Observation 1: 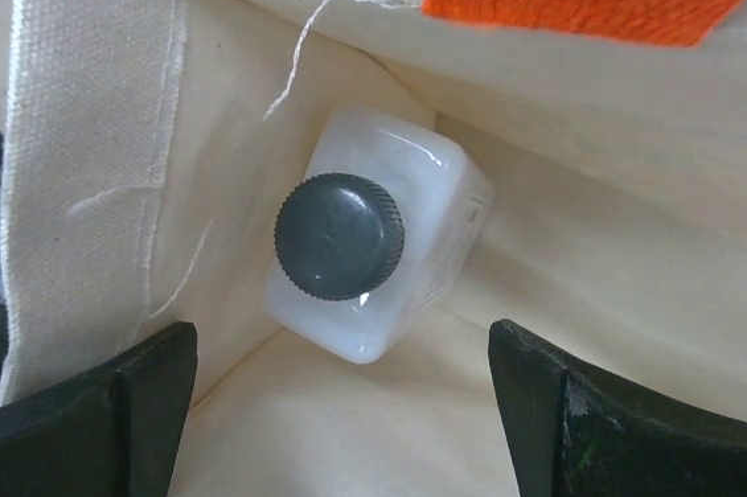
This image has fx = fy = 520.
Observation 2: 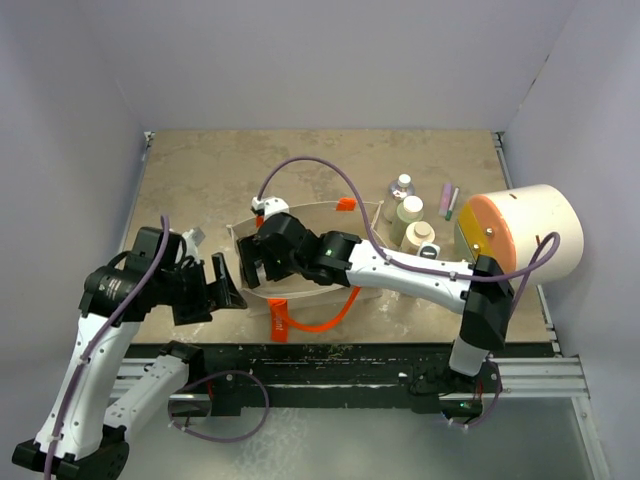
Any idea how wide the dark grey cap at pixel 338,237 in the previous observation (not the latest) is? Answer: Approximately 3.6 cm
